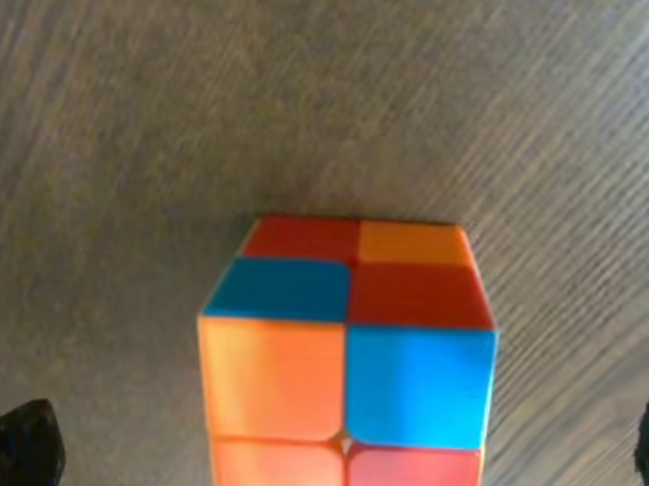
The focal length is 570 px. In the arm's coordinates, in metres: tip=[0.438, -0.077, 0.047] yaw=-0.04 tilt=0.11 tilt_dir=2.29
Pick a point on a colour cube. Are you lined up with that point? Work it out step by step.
Colour cube: at (347, 331)
Going straight down, the gripper lands at: (337, 416)
Gap right in the picture ≈ 0.001 m
Gap up in the picture ≈ 0.017 m
Picture right, in the arm's axes = (cos(yaw), sin(yaw)) = (cos(-0.04), sin(-0.04)) = (0.999, -0.040)
Picture up, in the arm's axes = (-sin(yaw), cos(yaw)) = (0.040, 0.999)
Move = gap right × picture right + gap up × picture up = 0.001 × (0.999, -0.040) + 0.017 × (0.040, 0.999) = (0.002, 0.017) m
Target = tip + move = (0.438, -0.077) + (0.002, 0.017) = (0.440, -0.060) m
Distance to move = √(0.002² + 0.017²) = 0.017 m
Lined up (within 0.02 m)? 0.017 < 0.02, so yes
